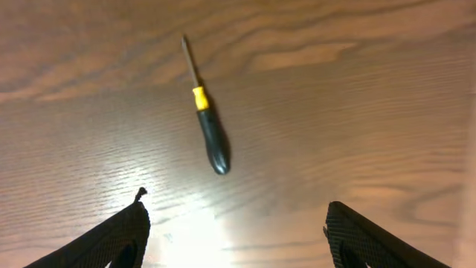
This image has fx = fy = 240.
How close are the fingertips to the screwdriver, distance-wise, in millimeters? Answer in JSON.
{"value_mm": 168}
